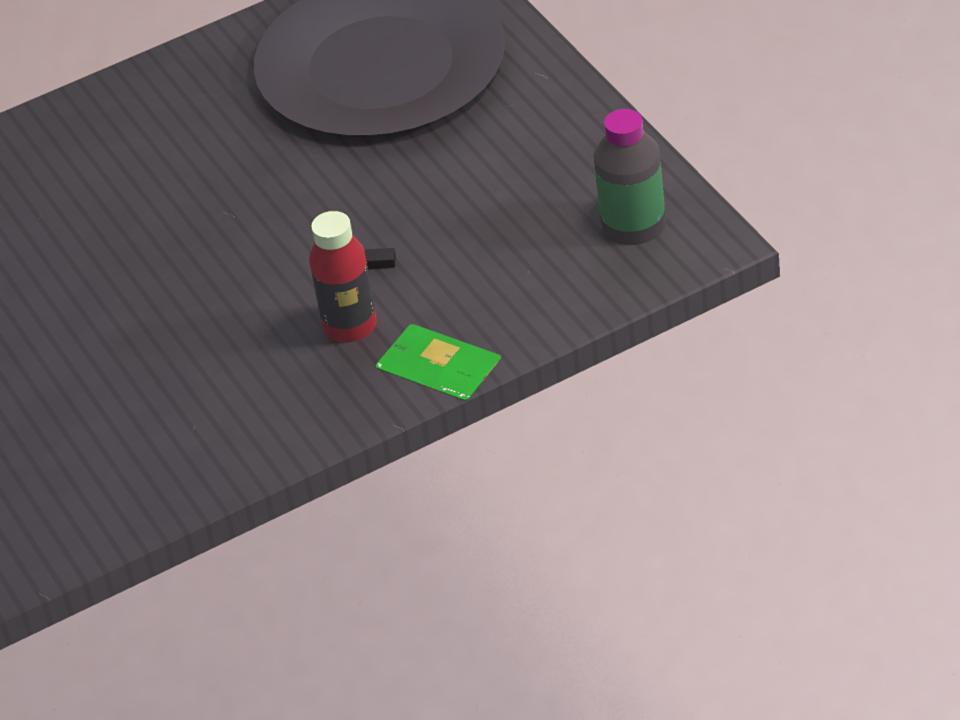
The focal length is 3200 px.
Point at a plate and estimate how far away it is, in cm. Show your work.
Position in the image: (377, 62)
Endpoints: (254, 67), (498, 67)
Size in pixels = 498 - 254 = 244 px
Actual size ≈ 21.5 cm
Depth = focal length · actual size / size in pixels = 3200 · 21.5 / 244 = 282.0 cm
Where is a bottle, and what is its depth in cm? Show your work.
Position in the image: (629, 181)
Endpoints: (596, 179), (661, 174)
Size in pixels = √((661 - 596)² + (179 - 174)²) = 65 px
Actual size ≈ 5.2 cm
Depth = focal length · actual size / size in pixels = 3200 · 5.2 / 65 = 256.0 cm
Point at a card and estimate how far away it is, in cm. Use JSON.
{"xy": [438, 362], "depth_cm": 251.7}
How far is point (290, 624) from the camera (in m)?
3.56
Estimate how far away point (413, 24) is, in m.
2.82
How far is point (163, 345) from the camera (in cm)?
256.6
